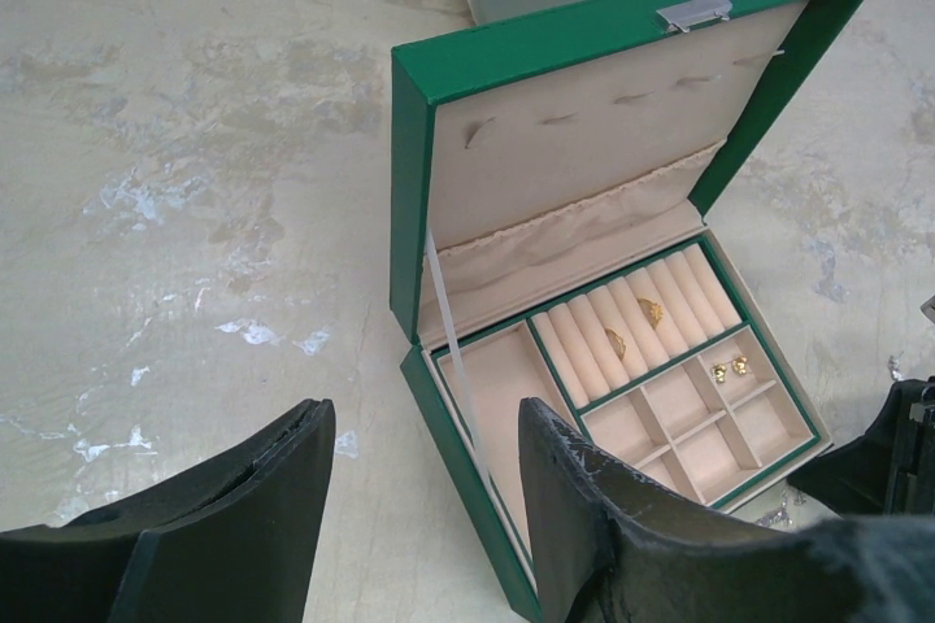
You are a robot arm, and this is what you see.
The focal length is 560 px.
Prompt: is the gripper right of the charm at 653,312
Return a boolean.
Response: false

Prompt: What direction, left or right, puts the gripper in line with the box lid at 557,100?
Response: right

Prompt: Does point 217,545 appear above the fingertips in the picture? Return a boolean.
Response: false

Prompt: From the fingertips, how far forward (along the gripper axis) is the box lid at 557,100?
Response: 14.2 cm

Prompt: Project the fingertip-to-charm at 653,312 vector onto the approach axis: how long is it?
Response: 16.2 cm

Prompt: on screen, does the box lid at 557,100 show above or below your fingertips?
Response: above

